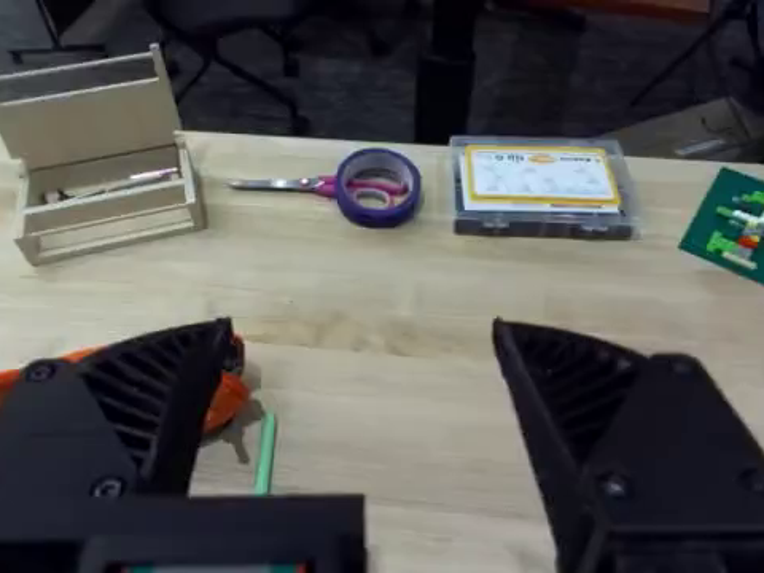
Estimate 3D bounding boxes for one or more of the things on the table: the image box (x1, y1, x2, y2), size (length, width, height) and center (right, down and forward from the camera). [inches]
clear plastic case: [450, 135, 640, 240], [7.8, 3.5, 1.3], [6.8, -3.4, 25.4] in
purple tape roll: [334, 148, 422, 228], [3.8, 3.7, 1.4], [-0.2, -4.3, 26.0] in

